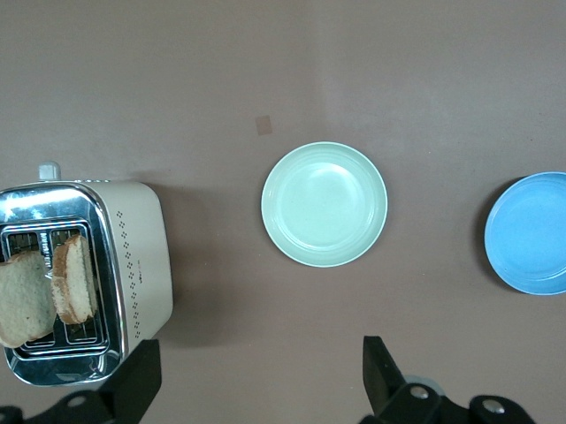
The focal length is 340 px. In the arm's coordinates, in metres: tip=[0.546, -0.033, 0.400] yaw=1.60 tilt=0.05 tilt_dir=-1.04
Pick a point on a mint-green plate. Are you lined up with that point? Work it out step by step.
Mint-green plate: pixel (325, 204)
Going straight down, the gripper lands at: (289, 226)
Error right in the image ≈ 0.058 m
Error up in the image ≈ 0.035 m
Image right, in the arm's axes = (cos(yaw), sin(yaw)) = (cos(1.60), sin(1.60)) = (-0.029, 1.000)
Image up, in the arm's axes = (-sin(yaw), cos(yaw)) = (-1.000, -0.029)
Move = error right · image right + error up · image up = 0.058 · (-0.029, 1.000) + 0.035 · (-1.000, -0.029) = (-0.037, 0.057) m
Goal = tip + move = (0.546, -0.033) + (-0.037, 0.057) = (0.509, 0.024) m
Distance to move = √((-0.037)² + 0.057²) = 0.068 m
Lined up (within 0.02 m)? 0.068 ≥ 0.02, so no
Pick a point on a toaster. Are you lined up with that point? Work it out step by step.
Toaster: pixel (136, 256)
Going straight down, the gripper lands at: (289, 226)
Error right in the image ≈ -0.202 m
Error up in the image ≈ -0.020 m
Image right, in the arm's axes = (cos(yaw), sin(yaw)) = (cos(1.60), sin(1.60)) = (-0.029, 1.000)
Image up, in the arm's axes = (-sin(yaw), cos(yaw)) = (-1.000, -0.029)
Move = error right · image right + error up · image up = -0.202 · (-0.029, 1.000) + (-0.020) · (-1.000, -0.029) = (0.026, -0.201) m
Goal = tip + move = (0.546, -0.033) + (0.026, -0.201) = (0.572, -0.234) m
Distance to move = √(0.026² + (-0.201)²) = 0.203 m
Lined up (within 0.02 m)? 0.203 ≥ 0.02, so no
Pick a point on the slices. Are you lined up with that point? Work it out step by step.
Slices: pixel (75, 279)
Going straight down, the gripper lands at: (289, 226)
Error right in the image ≈ -0.231 m
Error up in the image ≈ -0.026 m
Image right, in the arm's axes = (cos(yaw), sin(yaw)) = (cos(1.60), sin(1.60)) = (-0.029, 1.000)
Image up, in the arm's axes = (-sin(yaw), cos(yaw)) = (-1.000, -0.029)
Move = error right · image right + error up · image up = -0.231 · (-0.029, 1.000) + (-0.026) · (-1.000, -0.029) = (0.033, -0.230) m
Goal = tip + move = (0.546, -0.033) + (0.033, -0.230) = (0.579, -0.263) m
Distance to move = √(0.033² + (-0.230)²) = 0.232 m
Lined up (within 0.02 m)? 0.232 ≥ 0.02, so no
